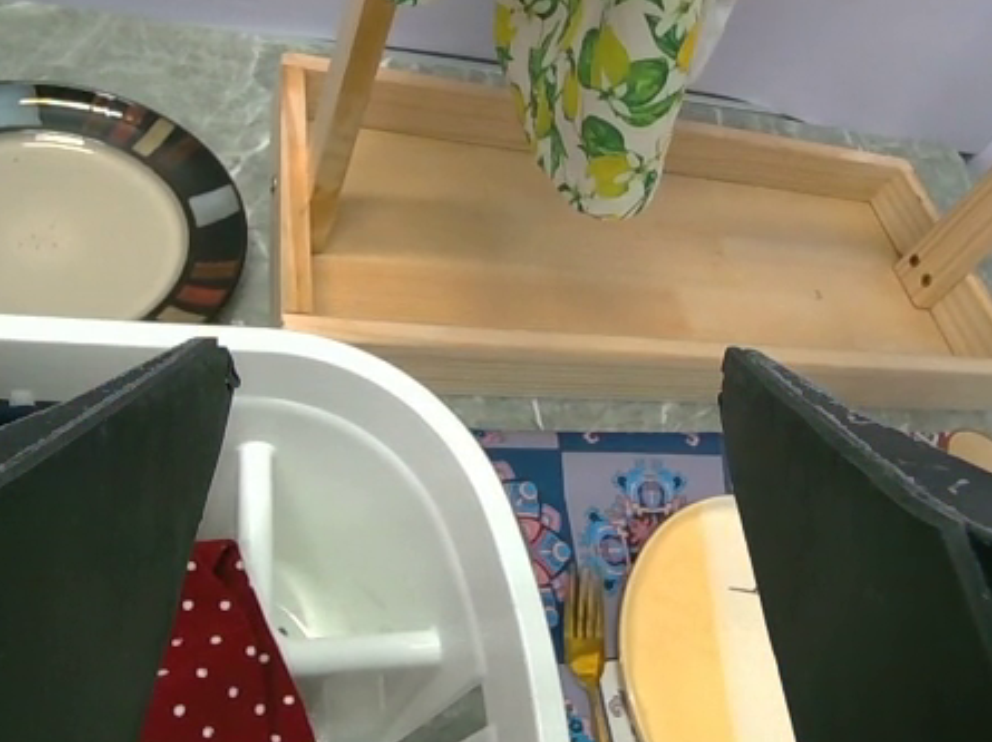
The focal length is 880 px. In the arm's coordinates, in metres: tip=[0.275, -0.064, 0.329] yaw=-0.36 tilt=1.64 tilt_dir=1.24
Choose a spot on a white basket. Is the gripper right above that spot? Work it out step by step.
White basket: at (444, 500)
Going straight down, the gripper lands at: (280, 705)
Gap right in the picture ≈ 0.043 m
Gap up in the picture ≈ 0.070 m
Picture right, in the arm's axes = (cos(yaw), sin(yaw)) = (cos(-0.36), sin(-0.36)) = (0.936, -0.352)
Picture up, in the arm's axes = (-sin(yaw), cos(yaw)) = (0.352, 0.936)
Move = gap right × picture right + gap up × picture up = 0.043 × (0.936, -0.352) + 0.070 × (0.352, 0.936) = (0.065, 0.050) m
Goal = tip + move = (0.275, -0.064) + (0.065, 0.050) = (0.340, -0.014) m
Distance to move = √(0.065² + 0.050²) = 0.082 m
Lined up (within 0.02 m)? 0.082 ≥ 0.02, so no
